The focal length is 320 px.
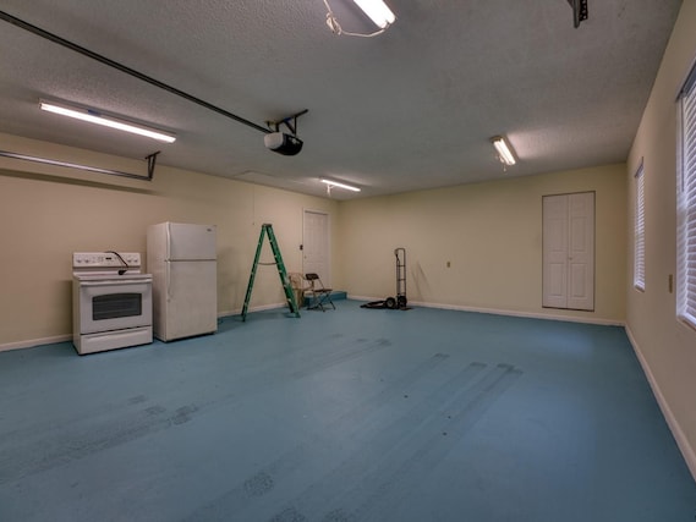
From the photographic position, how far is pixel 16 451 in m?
1.95

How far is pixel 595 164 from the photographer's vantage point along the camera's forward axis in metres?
5.43

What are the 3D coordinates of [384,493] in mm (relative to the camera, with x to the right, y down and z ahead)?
(181, 1161, 1613)

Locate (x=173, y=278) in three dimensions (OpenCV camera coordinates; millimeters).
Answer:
(-2483, 243, 4513)

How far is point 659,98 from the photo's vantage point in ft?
8.65

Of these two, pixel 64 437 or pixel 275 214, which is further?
pixel 275 214

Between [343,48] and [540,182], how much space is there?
5.16 metres

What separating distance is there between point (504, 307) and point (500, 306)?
7cm

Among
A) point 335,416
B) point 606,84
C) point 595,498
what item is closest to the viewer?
point 595,498

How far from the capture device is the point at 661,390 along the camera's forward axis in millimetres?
2570

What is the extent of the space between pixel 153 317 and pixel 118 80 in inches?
125

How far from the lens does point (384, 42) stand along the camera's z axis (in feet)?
7.43

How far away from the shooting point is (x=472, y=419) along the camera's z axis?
2.34m

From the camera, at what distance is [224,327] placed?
5.44 metres

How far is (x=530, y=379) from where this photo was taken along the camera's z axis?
10.2 feet

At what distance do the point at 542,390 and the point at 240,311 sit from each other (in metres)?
5.33

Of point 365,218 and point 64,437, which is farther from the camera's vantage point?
point 365,218

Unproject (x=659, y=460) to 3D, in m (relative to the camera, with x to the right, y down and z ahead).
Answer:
(1.79, 1.15, 1.89)

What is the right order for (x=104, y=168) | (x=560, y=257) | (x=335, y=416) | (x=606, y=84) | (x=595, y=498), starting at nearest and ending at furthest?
(x=595, y=498)
(x=335, y=416)
(x=606, y=84)
(x=104, y=168)
(x=560, y=257)

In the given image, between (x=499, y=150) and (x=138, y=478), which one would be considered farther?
(x=499, y=150)

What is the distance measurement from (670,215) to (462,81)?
6.08 ft

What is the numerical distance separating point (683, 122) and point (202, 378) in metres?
4.25

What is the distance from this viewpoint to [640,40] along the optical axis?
228 centimetres
